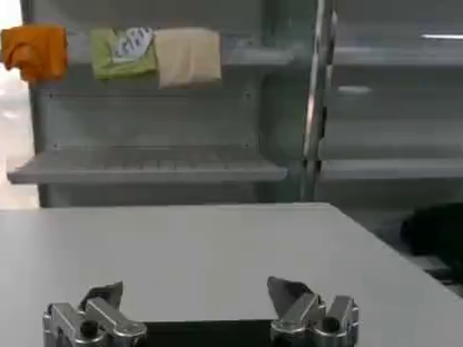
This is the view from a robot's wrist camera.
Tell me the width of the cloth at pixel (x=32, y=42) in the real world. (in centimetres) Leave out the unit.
18.8
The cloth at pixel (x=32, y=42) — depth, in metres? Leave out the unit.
1.045
